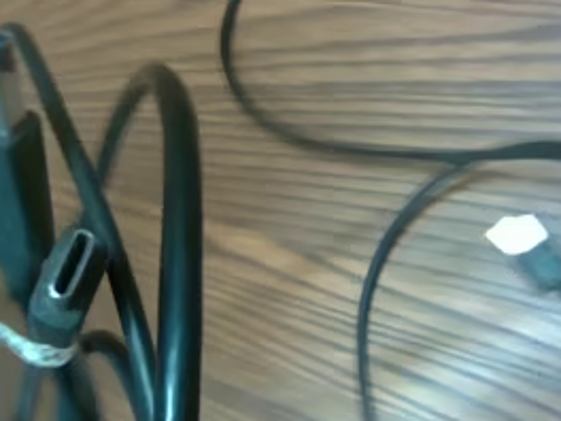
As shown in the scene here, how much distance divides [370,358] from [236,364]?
0.212 ft

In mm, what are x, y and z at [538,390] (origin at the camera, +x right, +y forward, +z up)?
(99, 279, -70)

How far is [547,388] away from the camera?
10.96 inches

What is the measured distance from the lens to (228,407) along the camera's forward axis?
32.5 centimetres

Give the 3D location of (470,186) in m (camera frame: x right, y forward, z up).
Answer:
(0.079, 0.306, 0.010)

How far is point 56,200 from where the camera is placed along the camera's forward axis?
15.44 inches

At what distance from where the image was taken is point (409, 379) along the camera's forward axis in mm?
298

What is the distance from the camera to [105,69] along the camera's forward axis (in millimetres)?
399

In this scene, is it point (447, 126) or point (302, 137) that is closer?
point (447, 126)

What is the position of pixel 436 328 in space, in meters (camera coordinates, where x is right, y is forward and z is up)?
(0.065, 0.298, -0.050)

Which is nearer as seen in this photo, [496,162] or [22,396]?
[496,162]

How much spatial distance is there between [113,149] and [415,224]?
0.559 ft

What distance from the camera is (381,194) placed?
320mm

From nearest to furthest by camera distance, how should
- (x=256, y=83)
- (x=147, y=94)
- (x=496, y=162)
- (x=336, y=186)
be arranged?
1. (x=496, y=162)
2. (x=336, y=186)
3. (x=256, y=83)
4. (x=147, y=94)

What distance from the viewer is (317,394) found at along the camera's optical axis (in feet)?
1.02

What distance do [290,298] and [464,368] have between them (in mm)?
82

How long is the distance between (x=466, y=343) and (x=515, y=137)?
0.290 feet

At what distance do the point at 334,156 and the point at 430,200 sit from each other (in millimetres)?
50

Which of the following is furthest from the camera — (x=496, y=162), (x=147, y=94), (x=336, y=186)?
(x=147, y=94)

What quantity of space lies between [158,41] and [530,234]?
0.22 m

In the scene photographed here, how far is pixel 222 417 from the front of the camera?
0.33m

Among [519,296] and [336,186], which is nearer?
[519,296]

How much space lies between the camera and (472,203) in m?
0.30
